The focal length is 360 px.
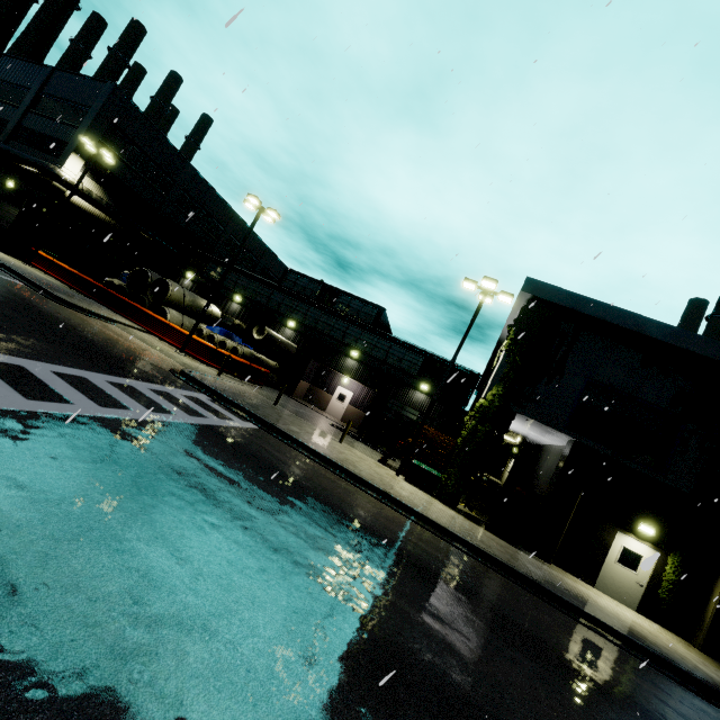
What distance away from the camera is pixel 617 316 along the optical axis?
14.9 meters

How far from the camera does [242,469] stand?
830 centimetres

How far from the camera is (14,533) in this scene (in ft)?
11.6

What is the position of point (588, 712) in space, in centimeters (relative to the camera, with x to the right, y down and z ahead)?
(357, 551, 562)

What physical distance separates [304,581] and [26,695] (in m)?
3.33

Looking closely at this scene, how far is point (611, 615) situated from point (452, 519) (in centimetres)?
527

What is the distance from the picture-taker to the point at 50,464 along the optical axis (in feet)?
16.1

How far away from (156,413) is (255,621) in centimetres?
668

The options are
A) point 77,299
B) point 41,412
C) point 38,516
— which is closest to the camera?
point 38,516

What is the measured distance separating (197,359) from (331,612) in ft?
62.7

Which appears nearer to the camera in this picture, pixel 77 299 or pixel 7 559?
pixel 7 559

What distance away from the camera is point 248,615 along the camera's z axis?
158 inches

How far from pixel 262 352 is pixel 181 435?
22.3m

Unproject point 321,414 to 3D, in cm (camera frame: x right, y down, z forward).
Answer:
(-294, 413, 2723)

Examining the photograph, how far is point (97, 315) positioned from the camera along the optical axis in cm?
1912

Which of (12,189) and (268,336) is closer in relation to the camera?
(268,336)

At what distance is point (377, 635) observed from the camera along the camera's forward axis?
15.9 feet

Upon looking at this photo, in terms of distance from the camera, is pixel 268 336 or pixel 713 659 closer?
pixel 713 659

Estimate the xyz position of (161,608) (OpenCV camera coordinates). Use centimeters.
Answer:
(-196, 245, 355)

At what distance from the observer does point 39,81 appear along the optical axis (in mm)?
29750

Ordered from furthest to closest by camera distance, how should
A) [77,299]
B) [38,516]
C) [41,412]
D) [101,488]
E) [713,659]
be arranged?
[77,299], [713,659], [41,412], [101,488], [38,516]

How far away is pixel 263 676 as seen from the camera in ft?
11.1

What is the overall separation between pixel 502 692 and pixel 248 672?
3.85 meters
